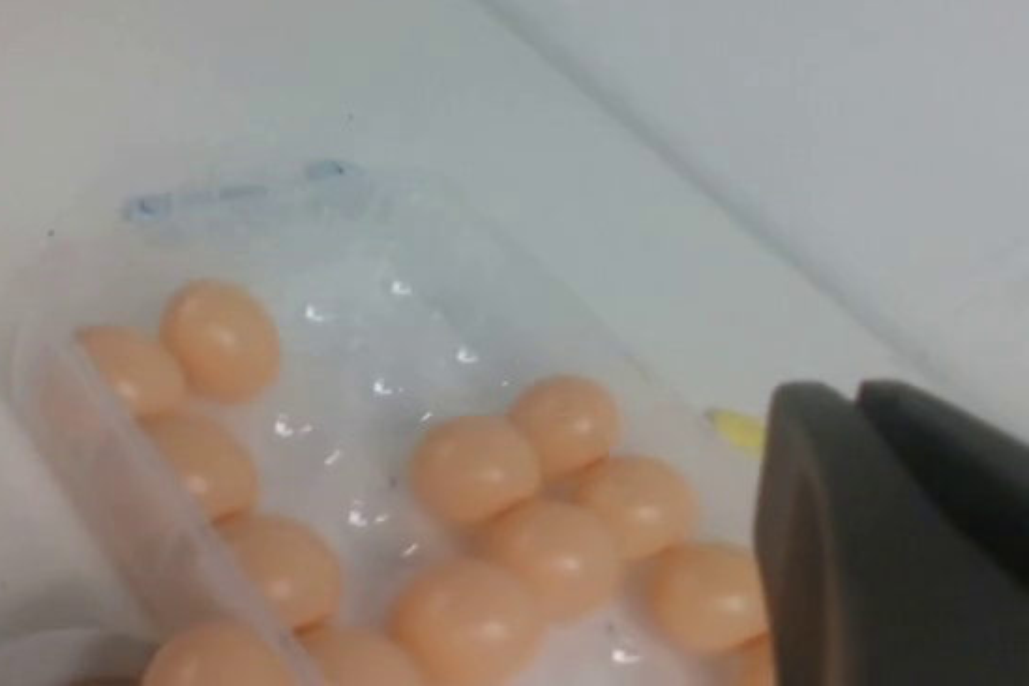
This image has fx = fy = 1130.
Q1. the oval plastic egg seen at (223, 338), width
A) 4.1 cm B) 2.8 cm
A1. A)

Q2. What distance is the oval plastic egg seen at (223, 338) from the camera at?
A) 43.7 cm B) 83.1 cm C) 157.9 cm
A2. A)

